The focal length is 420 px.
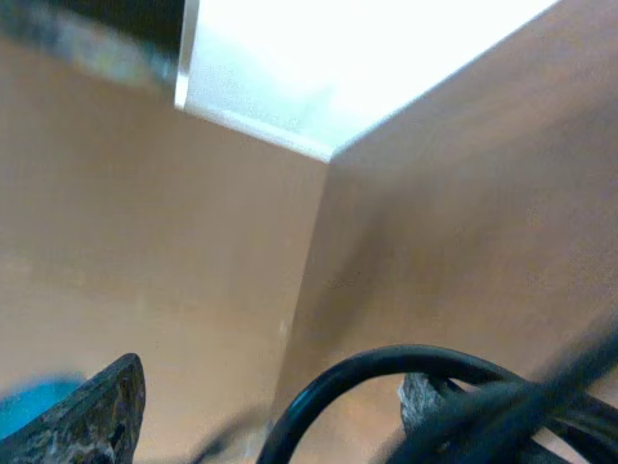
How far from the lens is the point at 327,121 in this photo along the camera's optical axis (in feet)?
2.712

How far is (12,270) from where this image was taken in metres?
0.710

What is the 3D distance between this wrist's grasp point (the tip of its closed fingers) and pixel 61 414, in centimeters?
4.5

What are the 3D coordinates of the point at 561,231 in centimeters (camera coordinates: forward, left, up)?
(37.0, -21.3, 0.1)

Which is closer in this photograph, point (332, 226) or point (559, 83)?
point (559, 83)

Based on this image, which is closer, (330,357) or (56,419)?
(56,419)

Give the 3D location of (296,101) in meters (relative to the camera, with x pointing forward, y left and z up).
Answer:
(0.771, 0.024, 0.241)

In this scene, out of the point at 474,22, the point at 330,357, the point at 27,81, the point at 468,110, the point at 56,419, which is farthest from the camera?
the point at 27,81

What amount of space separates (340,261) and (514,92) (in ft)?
1.292

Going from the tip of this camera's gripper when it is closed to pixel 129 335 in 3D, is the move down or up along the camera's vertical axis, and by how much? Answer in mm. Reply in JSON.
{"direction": "down", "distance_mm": 163}

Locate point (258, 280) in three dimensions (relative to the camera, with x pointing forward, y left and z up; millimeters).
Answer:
(875, 108, -102)

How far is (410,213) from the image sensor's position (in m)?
0.602

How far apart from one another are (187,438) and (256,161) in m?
0.578

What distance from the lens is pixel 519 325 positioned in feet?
1.247

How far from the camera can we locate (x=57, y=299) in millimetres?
732

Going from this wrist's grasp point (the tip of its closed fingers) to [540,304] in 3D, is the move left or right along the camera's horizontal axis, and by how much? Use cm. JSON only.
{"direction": "right", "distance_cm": 20.2}

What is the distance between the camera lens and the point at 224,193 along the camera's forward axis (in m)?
0.868

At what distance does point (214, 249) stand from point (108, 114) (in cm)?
34.4

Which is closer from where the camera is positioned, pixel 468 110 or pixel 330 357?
pixel 468 110

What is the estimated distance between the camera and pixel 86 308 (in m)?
0.748

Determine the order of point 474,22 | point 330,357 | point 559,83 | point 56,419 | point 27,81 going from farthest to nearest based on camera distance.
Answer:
point 27,81
point 330,357
point 474,22
point 559,83
point 56,419

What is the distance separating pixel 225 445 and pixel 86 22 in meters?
0.903

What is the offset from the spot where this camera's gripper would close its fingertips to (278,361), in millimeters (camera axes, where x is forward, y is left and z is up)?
(780, 57, -237)

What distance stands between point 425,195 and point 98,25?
74.5cm

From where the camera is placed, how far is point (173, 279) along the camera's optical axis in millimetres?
810

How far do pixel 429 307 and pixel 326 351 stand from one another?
26.8cm

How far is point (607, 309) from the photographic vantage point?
0.317 m
